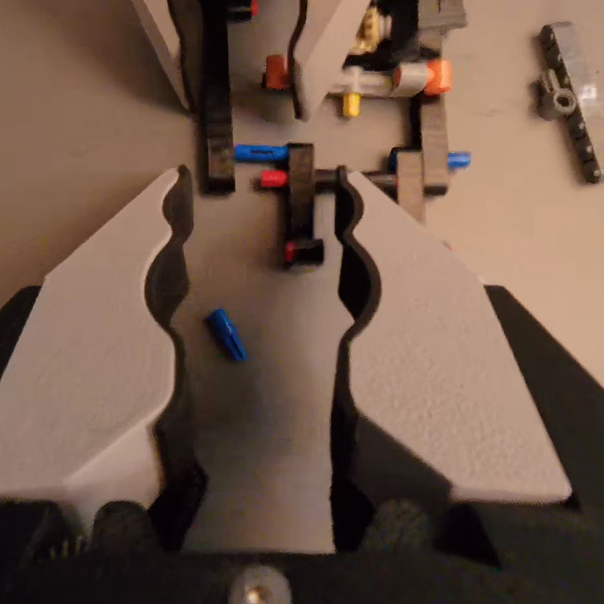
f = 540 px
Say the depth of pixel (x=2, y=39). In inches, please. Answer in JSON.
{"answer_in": 5.8}
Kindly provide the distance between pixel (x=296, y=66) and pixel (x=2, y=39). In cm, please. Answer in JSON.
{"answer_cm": 9.4}
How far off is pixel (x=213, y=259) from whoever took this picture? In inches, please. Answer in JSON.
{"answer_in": 6.2}
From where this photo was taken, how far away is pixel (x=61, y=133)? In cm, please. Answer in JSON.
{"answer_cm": 15.1}
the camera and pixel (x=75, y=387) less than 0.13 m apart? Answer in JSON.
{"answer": true}
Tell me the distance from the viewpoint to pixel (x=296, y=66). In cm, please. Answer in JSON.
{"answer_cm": 13.1}
